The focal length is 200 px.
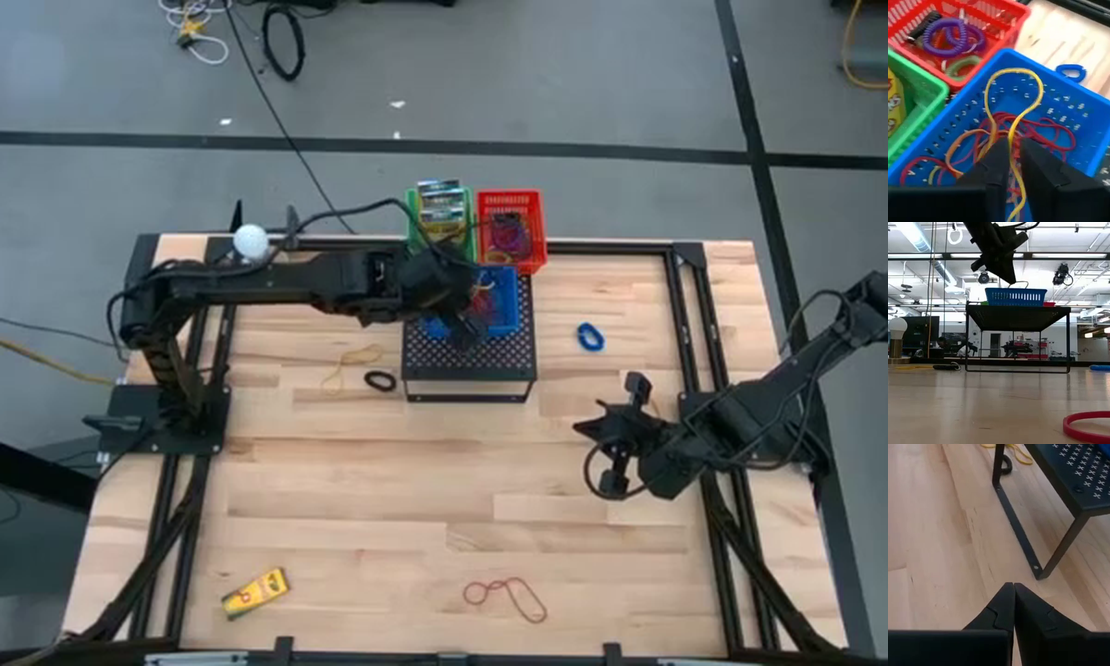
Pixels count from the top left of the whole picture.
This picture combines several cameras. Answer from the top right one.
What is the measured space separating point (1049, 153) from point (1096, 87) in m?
0.349

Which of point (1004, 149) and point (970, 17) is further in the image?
point (970, 17)

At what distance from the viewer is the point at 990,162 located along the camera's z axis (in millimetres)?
73

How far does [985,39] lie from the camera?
0.240 m

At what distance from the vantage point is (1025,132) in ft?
0.649

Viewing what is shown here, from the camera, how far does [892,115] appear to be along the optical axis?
0.630 feet

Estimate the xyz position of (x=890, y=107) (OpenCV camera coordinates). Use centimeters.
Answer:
(-10.2, -0.3, 18.7)

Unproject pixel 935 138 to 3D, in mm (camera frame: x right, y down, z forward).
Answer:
(-50, 22, 157)

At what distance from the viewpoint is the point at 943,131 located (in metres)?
0.162

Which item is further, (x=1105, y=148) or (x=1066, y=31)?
(x=1066, y=31)

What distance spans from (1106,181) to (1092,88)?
0.240 metres

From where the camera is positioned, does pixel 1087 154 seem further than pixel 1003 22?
No

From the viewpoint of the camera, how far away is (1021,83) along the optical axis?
0.197m

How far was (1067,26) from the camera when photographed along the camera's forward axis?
1.492ft

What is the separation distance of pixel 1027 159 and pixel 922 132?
0.092 m

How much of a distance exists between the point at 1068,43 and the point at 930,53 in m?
0.320

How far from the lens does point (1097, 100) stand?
0.507 ft
